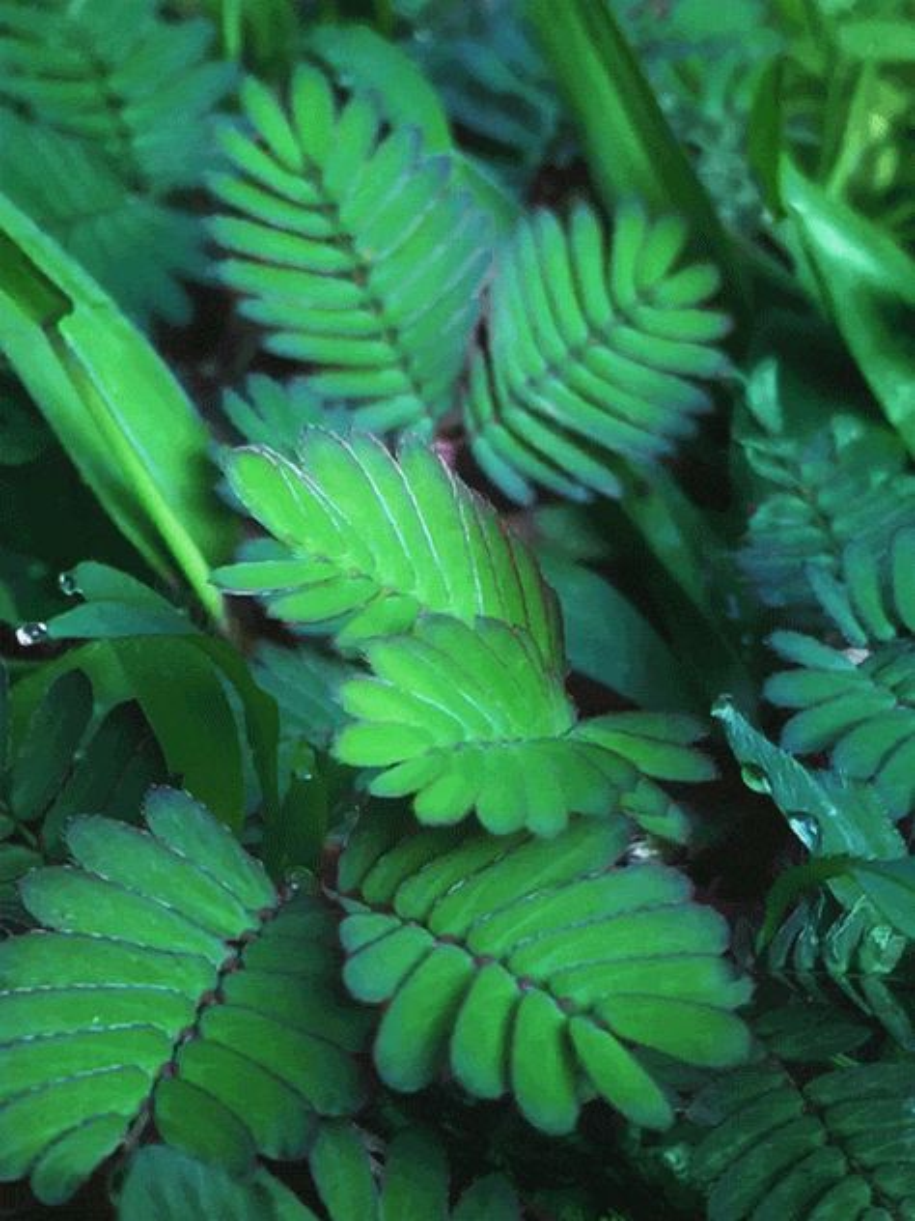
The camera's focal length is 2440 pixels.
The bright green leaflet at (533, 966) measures 2 cm across.
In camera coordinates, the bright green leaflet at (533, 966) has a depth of 18 cm.
